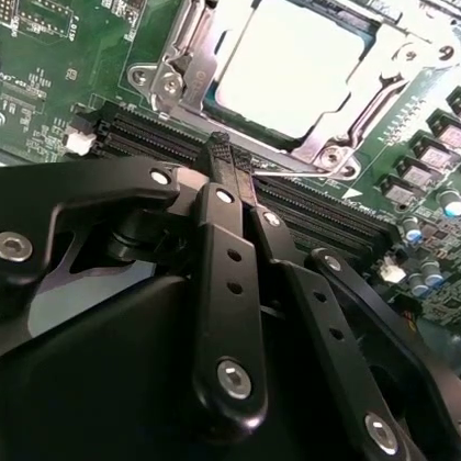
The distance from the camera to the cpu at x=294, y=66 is 15 cm.
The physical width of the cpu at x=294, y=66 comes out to 4 cm.
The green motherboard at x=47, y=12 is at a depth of 16 cm.
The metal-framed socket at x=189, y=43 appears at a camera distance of 15 cm.
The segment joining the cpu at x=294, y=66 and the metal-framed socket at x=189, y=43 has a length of 4 cm.
